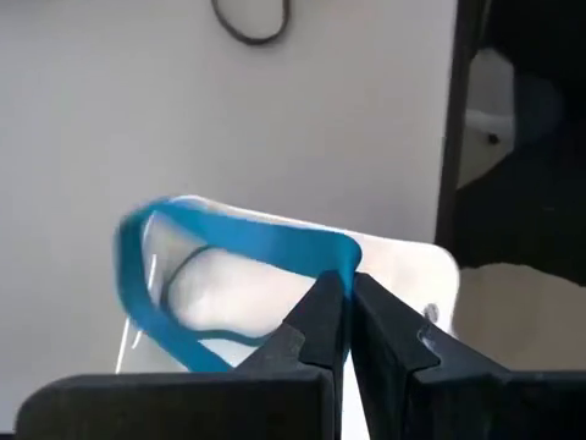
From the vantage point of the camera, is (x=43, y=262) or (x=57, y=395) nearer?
(x=57, y=395)

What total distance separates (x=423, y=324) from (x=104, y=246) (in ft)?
0.905

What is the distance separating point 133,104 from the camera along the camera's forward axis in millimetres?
294

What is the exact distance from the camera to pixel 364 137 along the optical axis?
32.1 centimetres

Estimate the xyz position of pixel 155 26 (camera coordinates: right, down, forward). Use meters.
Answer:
(-0.100, -0.142, 0.294)

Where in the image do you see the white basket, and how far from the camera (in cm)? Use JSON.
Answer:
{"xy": [410, 275], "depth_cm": 29.0}

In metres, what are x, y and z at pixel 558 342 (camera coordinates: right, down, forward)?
(0.833, 0.384, 1.193)

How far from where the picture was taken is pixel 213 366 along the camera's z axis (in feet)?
0.920

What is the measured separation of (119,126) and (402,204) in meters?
0.228

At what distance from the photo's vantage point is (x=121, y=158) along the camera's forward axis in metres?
0.294

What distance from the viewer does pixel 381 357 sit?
7.1 centimetres

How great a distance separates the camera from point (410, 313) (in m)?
0.077

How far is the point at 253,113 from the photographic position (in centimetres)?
30.7

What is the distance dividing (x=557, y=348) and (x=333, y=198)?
125.4 cm

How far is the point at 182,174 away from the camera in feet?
0.988

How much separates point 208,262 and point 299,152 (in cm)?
11.0

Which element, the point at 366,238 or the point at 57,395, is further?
the point at 366,238

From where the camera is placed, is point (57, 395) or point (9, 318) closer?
point (57, 395)

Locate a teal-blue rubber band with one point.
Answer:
(225,264)
